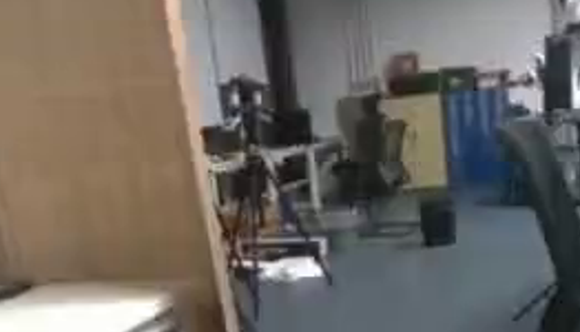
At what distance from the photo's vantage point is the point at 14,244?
173.1 cm

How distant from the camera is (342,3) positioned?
8.532 m

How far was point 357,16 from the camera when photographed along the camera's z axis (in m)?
8.471

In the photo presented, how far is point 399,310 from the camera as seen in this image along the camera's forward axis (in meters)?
3.945

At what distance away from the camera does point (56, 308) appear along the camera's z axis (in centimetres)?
130.1

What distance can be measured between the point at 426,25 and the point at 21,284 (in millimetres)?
7178

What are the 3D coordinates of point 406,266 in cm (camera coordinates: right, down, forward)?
(80.7, 70.3, 496.5)

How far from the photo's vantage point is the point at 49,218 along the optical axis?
171.4cm

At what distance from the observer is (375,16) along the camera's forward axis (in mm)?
8395

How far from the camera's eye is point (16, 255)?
1731mm

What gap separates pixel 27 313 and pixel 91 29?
26.10 inches

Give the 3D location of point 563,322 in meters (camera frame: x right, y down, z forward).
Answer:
(0.612, 0.348, 1.573)

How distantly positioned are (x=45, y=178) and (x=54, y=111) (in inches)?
6.14

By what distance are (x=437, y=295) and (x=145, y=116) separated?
9.482ft

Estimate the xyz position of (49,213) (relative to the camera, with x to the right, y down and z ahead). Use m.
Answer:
(-0.567, 0.115, 1.714)

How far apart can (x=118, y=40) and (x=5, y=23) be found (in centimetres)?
26.3

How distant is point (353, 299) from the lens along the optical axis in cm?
428.2
